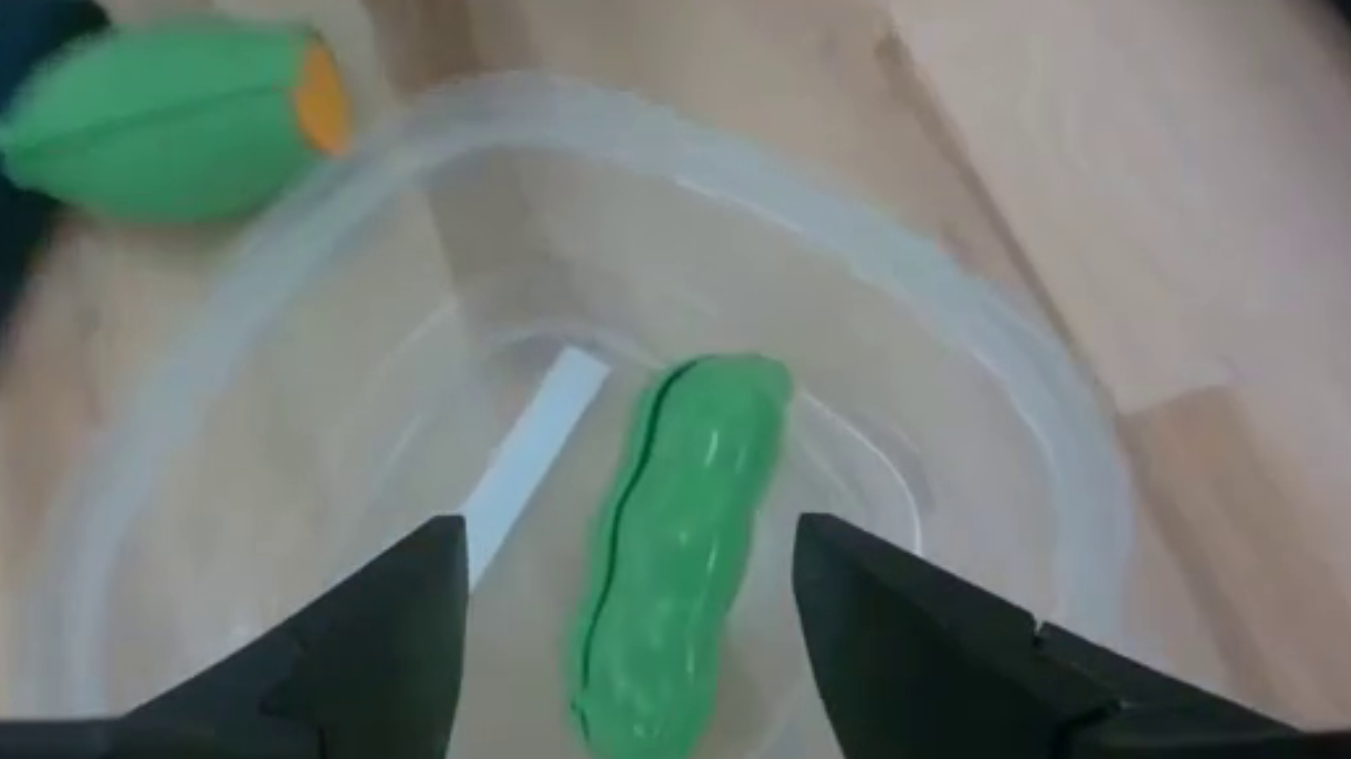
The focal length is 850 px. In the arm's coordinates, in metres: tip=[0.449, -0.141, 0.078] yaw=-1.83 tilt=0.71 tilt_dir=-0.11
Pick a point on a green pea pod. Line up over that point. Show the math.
Green pea pod: pixel (679, 561)
Going straight down, the gripper lands at: (642, 590)
Offset right in the picture ≈ 0.007 m
Offset up in the picture ≈ 0.005 m
Picture right, in the arm's axes = (cos(yaw), sin(yaw)) = (cos(-1.83), sin(-1.83)) = (-0.256, -0.967)
Picture up, in the arm's axes = (-sin(yaw), cos(yaw)) = (0.967, -0.256)
Move = offset right × picture right + offset up × picture up = 0.007 × (-0.256, -0.967) + 0.005 × (0.967, -0.256) = (0.003, -0.008) m
Goal = tip + move = (0.449, -0.141) + (0.003, -0.008) = (0.452, -0.149) m
Distance to move = √(0.003² + (-0.008)²) = 0.009 m
Lined up before moving (within 0.02 m)? 0.009 < 0.02, so yes
